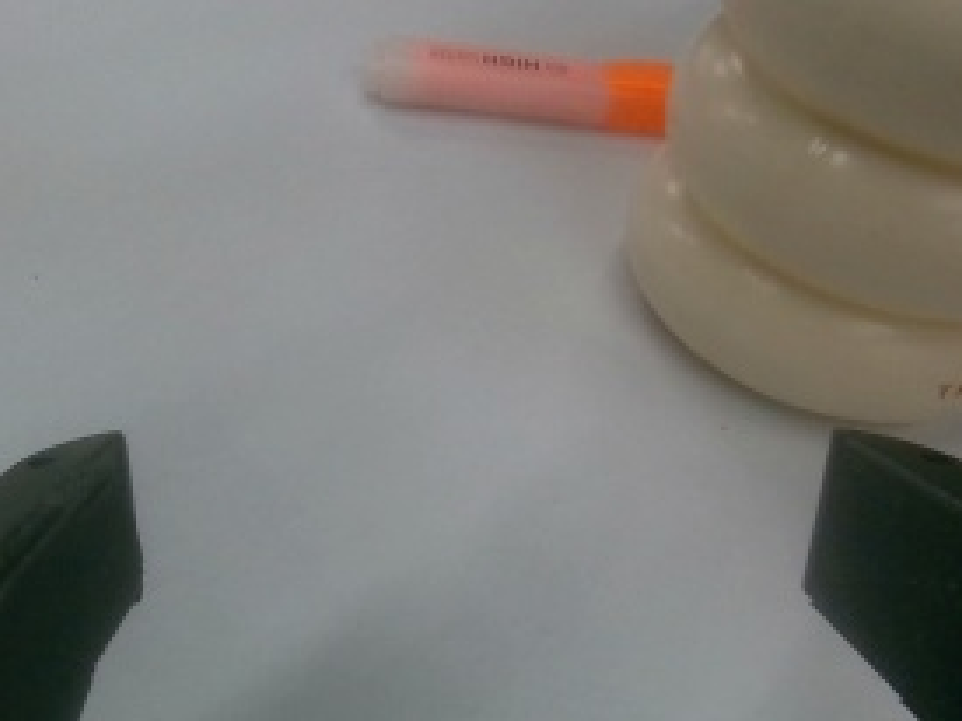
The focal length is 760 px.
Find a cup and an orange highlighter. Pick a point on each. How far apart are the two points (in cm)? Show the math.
Cup: pixel (883, 222), depth ≈ 13.8 cm
Orange highlighter: pixel (515, 78), depth ≈ 24.9 cm
Gap in the image plane ≈ 9.1 cm
Depth gap = 24.9 − 13.8 = 11.1 cm
Distance = √(gap in the image plane² + depth gap²) = √(9.1² + 11.1²) = 14.4 cm
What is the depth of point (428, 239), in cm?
21.4
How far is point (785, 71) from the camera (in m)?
0.138
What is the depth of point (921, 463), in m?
0.073
